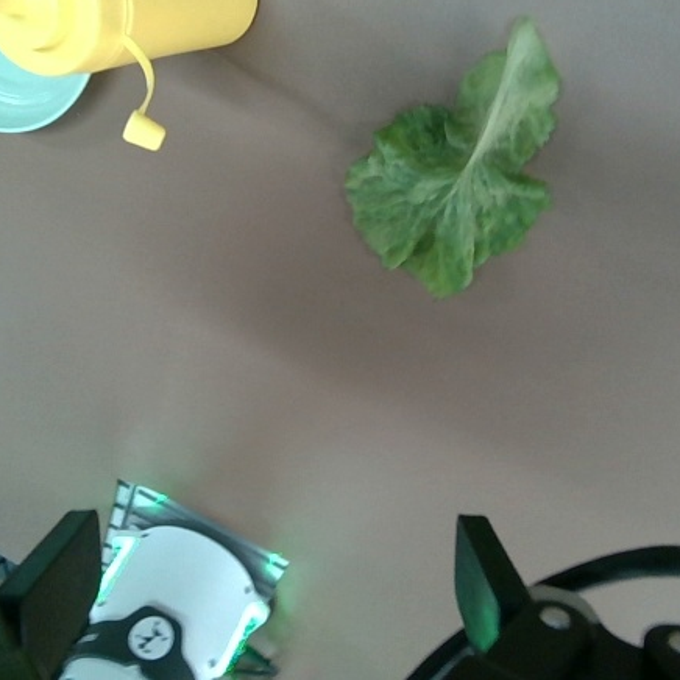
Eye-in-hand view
To tow the yellow squeeze bottle seen at x=67, y=2 toward the nearer side edge of the picture, do you pull it right?
Answer:
no
To approach the yellow squeeze bottle seen at x=67, y=2 from its side facing toward the gripper, should you come in from the right or left, in the camera's view?
Answer:
right
Suppose a grasp at the current spot misses the lettuce leaf. Seen from the camera, which side of the lettuce leaf did the empty grasp land on, left or right?
Answer:
left
Someone says the lettuce leaf is nearer to the camera than the yellow squeeze bottle seen at x=67, y=2. Are they right?
Answer:
no
